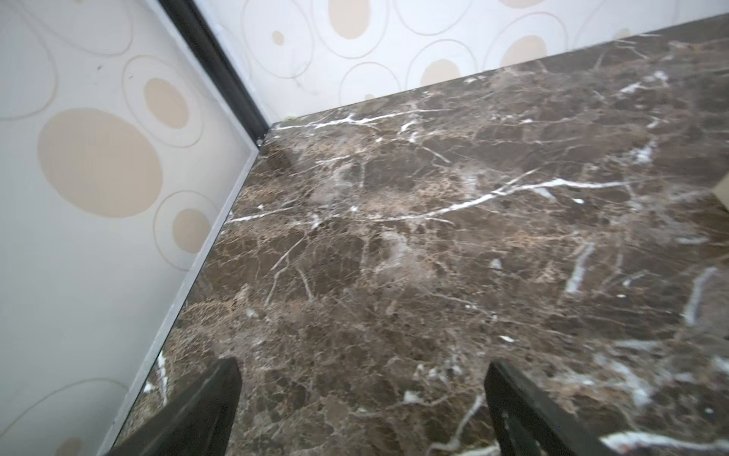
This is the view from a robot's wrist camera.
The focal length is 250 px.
Pixel [366, 229] appears at a camera distance of 25 cm.
The camera is separated from pixel [182, 72] by 36 cm.
Measured from the camera, pixel [375, 233] is 24 cm away.
The vector from pixel [366, 229] to pixel [182, 72] has a length of 35 cm.
